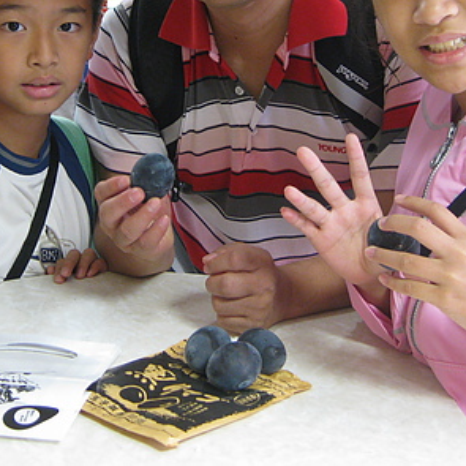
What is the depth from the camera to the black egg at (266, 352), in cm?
114.0
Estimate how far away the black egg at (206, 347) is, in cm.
114.5
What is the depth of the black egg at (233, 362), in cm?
107.7
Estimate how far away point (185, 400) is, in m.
1.050
